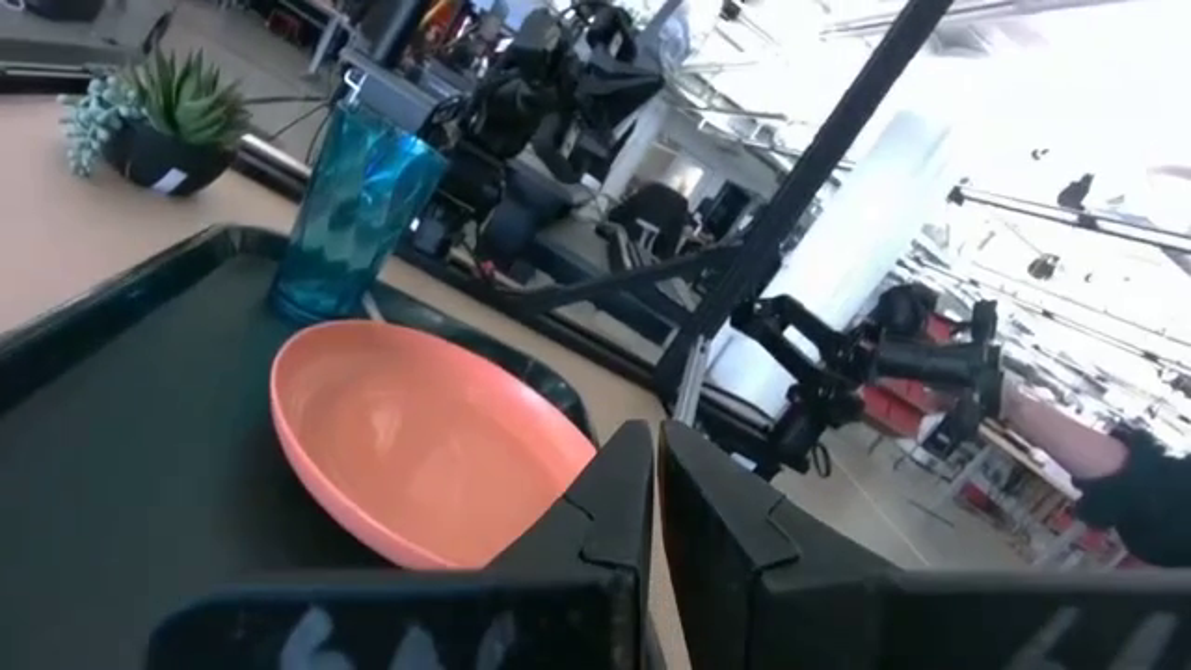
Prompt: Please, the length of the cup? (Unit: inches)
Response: 7.1 in.

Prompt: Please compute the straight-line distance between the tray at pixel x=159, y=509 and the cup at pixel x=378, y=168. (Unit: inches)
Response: 11.3 in.

